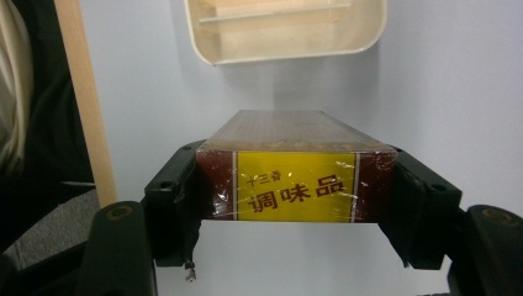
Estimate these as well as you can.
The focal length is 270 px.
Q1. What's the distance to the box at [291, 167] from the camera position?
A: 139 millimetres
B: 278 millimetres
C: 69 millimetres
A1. C

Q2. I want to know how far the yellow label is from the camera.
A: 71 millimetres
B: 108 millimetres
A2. A

